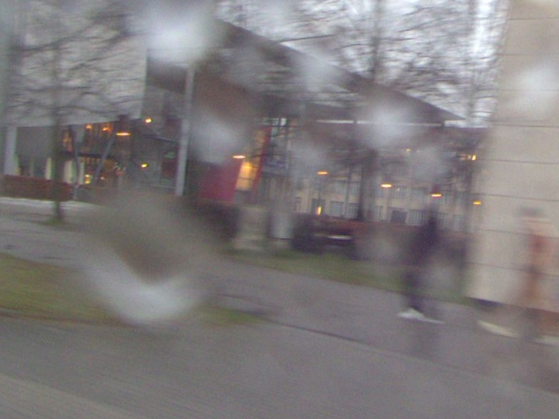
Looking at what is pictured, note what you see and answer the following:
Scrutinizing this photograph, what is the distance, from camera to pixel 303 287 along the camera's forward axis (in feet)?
42.5

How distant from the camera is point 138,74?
2182cm

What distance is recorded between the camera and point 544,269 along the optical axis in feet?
29.1

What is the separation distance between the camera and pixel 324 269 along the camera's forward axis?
16765mm

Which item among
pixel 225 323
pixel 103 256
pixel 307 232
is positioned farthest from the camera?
pixel 307 232

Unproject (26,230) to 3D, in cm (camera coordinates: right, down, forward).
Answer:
(-609, 54, 1924)

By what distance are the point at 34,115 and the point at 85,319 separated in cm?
1523

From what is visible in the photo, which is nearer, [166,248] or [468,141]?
[166,248]

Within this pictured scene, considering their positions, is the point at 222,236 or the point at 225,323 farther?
the point at 222,236

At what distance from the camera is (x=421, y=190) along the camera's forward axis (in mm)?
24914

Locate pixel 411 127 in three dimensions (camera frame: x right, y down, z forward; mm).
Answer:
(4429, -2629, 24054)

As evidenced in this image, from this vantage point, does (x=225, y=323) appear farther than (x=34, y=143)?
No

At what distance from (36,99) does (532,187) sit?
15.5 metres

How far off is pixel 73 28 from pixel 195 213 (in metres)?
5.11

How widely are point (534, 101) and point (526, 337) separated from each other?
14.8 ft

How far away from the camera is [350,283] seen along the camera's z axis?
14081mm

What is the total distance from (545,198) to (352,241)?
10.8 meters

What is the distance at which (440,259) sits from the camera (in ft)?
32.5

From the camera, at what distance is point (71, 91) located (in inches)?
811

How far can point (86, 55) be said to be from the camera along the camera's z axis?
20802mm

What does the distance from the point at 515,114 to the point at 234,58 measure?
27.0 feet

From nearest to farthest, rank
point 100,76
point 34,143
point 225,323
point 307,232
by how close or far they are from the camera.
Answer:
point 225,323, point 100,76, point 307,232, point 34,143

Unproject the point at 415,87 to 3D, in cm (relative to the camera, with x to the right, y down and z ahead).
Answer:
(419, -358, 2201)
